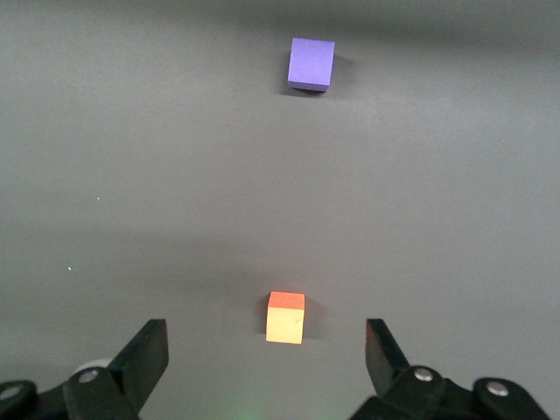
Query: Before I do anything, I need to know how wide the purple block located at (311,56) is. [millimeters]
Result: ~62 millimeters.
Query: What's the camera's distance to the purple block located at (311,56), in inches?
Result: ~19.0 inches.
